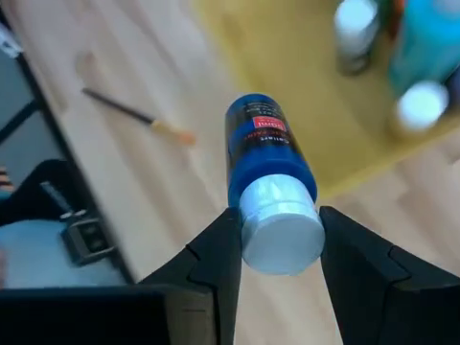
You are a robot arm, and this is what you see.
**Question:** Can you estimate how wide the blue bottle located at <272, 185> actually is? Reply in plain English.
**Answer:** From the image, the width of the blue bottle located at <272, 185> is estimated at 0.032 m.

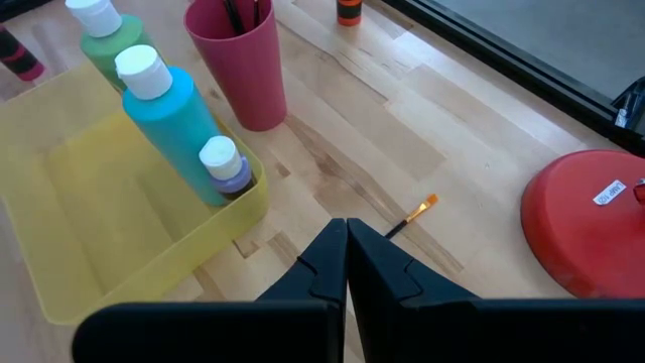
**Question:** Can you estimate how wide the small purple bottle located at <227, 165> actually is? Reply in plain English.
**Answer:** From the image, the width of the small purple bottle located at <227, 165> is estimated at 0.026 m.

